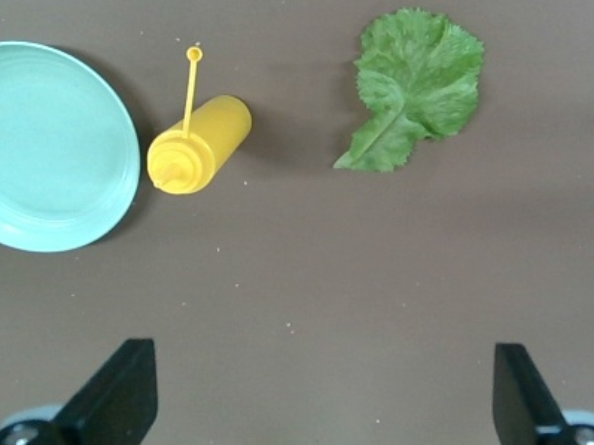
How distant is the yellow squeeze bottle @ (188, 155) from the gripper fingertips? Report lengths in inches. 10.2 inches, roughly.
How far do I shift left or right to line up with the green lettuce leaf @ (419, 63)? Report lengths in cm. Roughly 5.9 centimetres right.
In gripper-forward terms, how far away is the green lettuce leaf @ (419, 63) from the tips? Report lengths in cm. 36.4 centimetres forward.
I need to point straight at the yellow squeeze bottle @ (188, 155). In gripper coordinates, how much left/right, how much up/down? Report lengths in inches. It's 4.3 inches left and 1.1 inches up.
